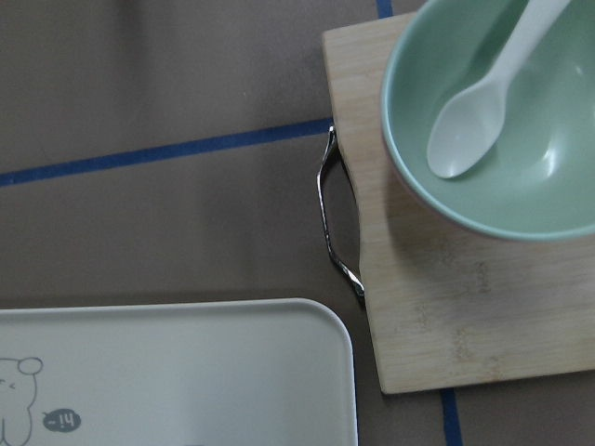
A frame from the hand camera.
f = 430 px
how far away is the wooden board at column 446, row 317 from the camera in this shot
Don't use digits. twenty-six centimetres
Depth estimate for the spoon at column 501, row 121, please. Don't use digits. twenty-three centimetres
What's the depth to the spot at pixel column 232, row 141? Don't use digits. thirty centimetres
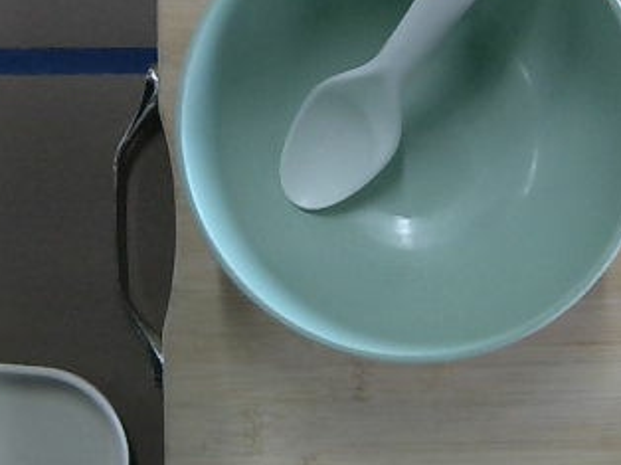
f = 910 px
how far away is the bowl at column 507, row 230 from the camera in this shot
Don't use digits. twenty-nine centimetres
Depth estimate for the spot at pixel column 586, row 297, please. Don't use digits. thirty-three centimetres
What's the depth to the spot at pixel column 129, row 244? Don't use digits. thirty-five centimetres
